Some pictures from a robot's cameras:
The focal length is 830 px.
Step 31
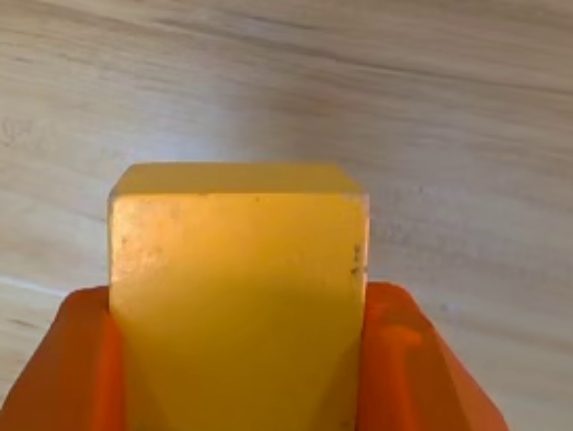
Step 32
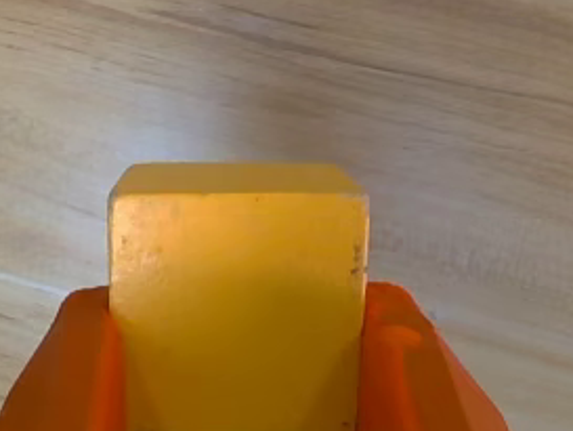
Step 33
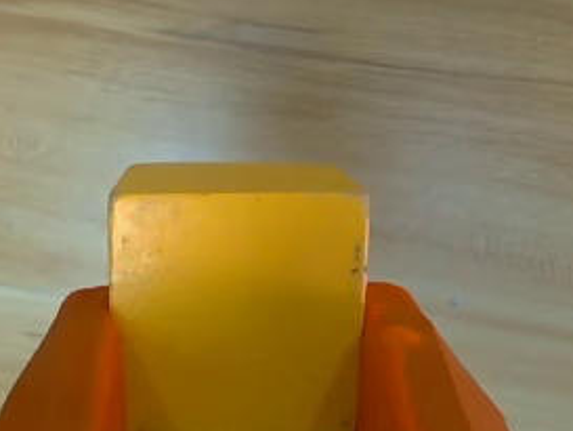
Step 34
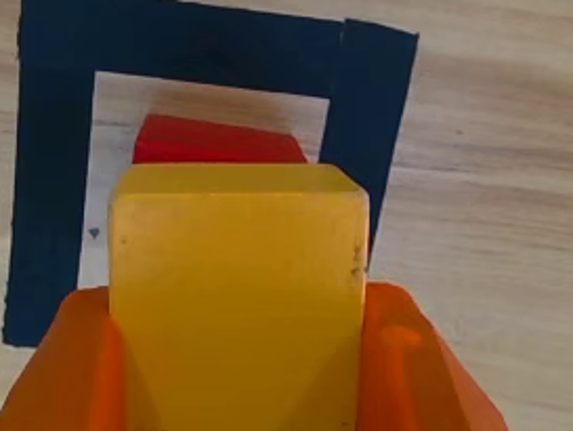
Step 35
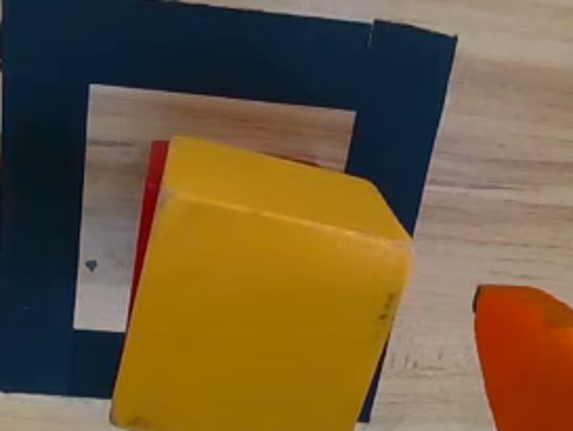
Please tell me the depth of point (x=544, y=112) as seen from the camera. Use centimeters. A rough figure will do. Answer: 20 cm.
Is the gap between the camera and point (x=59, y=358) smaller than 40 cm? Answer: Yes.
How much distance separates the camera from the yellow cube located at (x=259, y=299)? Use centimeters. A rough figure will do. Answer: 12 cm.
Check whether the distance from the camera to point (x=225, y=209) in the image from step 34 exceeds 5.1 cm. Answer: Yes.
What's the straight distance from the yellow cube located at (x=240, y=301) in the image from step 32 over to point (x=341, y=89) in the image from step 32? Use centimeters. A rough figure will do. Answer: 15 cm.
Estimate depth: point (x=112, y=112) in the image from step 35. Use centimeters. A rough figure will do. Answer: 19 cm.
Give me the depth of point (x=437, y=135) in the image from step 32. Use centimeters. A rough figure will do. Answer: 26 cm.
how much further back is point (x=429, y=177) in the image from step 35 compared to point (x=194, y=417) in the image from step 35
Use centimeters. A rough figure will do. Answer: 8 cm.
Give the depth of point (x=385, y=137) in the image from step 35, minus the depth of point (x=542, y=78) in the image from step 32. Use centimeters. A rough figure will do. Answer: -6 cm.
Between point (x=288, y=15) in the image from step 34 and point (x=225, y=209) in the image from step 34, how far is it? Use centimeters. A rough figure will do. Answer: 10 cm.
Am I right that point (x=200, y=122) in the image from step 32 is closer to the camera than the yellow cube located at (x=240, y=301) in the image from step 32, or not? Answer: No.
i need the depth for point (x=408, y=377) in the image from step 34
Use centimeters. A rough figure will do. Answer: 12 cm.
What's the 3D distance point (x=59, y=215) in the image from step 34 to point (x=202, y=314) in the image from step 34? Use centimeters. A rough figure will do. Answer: 11 cm.
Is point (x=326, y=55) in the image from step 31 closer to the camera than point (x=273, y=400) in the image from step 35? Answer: No.
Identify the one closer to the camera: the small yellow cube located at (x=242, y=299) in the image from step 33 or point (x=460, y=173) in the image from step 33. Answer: The small yellow cube located at (x=242, y=299) in the image from step 33.
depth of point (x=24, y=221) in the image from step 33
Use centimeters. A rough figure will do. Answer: 28 cm.
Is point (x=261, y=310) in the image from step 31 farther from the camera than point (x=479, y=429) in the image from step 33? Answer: Yes.
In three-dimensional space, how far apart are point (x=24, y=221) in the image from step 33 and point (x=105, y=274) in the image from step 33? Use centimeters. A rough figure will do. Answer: 3 cm.
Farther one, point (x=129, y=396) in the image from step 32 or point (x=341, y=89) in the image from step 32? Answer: Point (x=341, y=89) in the image from step 32.
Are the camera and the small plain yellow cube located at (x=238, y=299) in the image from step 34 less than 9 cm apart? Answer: No.
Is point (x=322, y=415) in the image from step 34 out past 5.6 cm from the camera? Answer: Yes.
